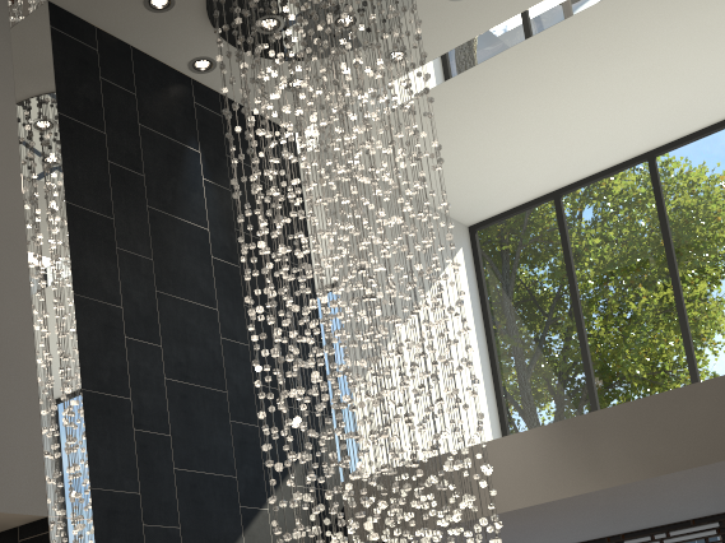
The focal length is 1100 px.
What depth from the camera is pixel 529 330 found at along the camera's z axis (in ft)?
33.1

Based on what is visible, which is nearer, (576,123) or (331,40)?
(331,40)

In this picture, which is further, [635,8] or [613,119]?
[613,119]

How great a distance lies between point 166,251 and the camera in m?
6.95

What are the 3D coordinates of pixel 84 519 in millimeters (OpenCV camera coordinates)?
(-1471, 1291, 5631)

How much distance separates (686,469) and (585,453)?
25.7 inches

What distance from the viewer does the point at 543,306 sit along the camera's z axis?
10.1 metres

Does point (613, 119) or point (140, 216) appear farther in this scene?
point (613, 119)

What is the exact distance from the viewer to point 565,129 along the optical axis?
9.27 meters

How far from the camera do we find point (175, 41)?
24.3ft

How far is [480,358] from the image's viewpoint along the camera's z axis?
33.1 ft

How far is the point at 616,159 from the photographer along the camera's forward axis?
32.5 ft

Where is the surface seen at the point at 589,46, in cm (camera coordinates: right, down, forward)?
(156, -151, 823)

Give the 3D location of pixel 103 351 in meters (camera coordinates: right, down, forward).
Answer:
(-1.46, 0.44, 6.20)

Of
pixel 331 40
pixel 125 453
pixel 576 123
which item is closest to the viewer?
pixel 125 453

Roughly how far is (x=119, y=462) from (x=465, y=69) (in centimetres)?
390

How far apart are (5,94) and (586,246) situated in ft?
17.8

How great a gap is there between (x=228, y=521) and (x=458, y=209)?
15.2 ft

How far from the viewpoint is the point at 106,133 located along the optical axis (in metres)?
6.88

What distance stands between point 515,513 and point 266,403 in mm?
1822

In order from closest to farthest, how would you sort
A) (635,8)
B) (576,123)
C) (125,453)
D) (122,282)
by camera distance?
(125,453) → (122,282) → (635,8) → (576,123)

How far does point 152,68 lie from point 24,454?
301cm

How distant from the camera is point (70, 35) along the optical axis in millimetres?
6926
